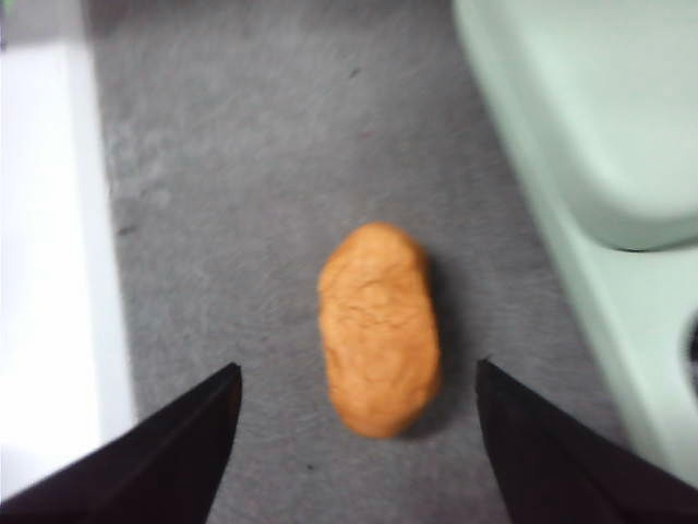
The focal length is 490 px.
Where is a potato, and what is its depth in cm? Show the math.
Location: (378, 329)
Opposite edges: (365, 225), (393, 435)
Span in the image = √((393 − 365)² + (435 − 225)²) = 212 px
Actual span ≈ 9.2 cm
Distance from the camera = focal length × actual span / span in the image = 490 × 9.2 / 212 = 21.3 cm
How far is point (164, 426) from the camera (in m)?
0.09
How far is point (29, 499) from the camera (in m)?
0.07
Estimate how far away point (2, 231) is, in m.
0.27
